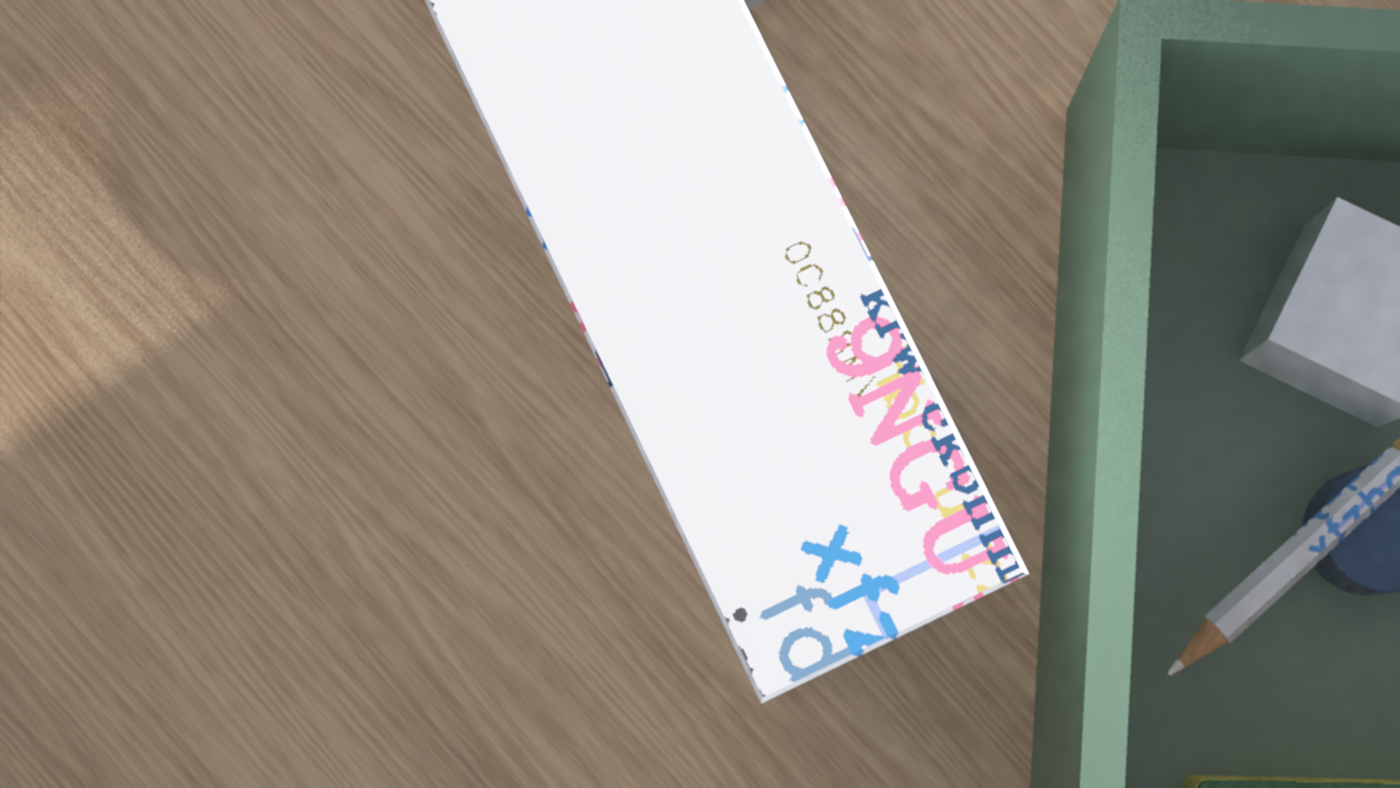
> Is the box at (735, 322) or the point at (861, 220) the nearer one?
the box at (735, 322)
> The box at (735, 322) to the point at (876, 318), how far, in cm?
2.6 cm
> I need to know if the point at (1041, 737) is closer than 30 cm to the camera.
no
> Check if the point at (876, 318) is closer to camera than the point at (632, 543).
yes
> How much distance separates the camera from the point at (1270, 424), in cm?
67.7 cm
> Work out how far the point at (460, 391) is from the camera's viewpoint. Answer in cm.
69.2 cm
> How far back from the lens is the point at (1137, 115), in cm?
57.1 cm
